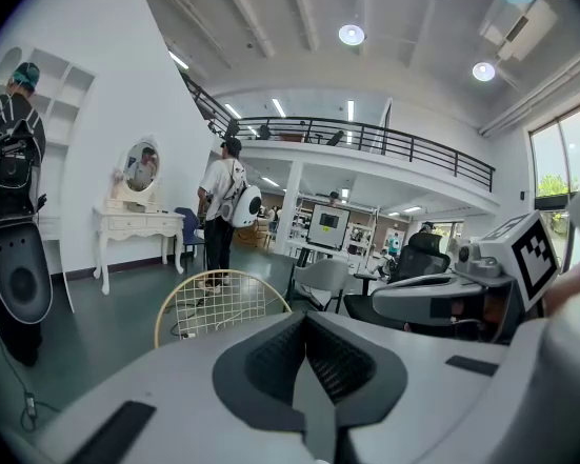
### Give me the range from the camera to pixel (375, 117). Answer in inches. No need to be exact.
~177 in

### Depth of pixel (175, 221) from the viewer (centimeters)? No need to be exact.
~167 cm

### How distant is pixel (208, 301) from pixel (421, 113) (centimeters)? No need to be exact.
~565 cm

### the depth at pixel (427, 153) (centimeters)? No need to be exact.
~269 cm

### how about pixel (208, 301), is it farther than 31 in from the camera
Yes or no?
yes

